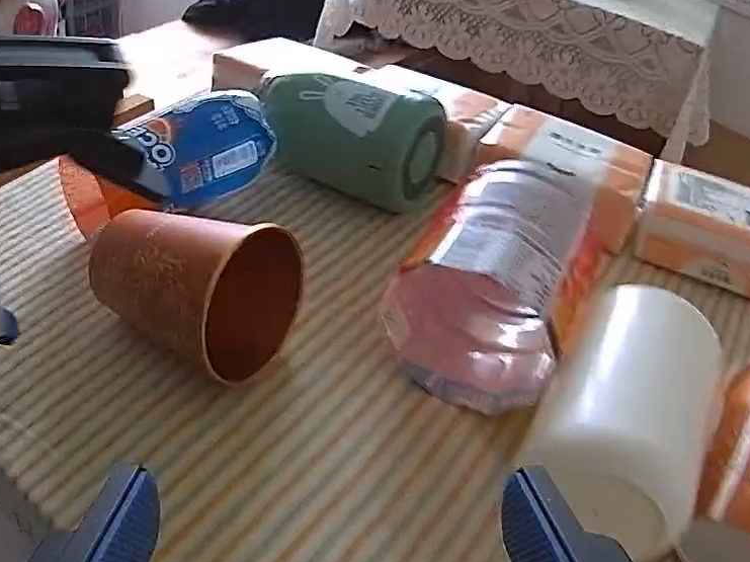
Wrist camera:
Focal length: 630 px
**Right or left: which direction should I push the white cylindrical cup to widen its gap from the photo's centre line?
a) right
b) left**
a)

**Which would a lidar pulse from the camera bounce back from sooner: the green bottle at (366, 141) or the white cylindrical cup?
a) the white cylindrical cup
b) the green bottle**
a)

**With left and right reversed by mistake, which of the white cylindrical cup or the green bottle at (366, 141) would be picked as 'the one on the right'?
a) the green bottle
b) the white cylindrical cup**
a)

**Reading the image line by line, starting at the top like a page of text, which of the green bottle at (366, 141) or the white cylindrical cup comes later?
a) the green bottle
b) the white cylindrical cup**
b)

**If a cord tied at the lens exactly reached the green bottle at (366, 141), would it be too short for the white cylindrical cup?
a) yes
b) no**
b)

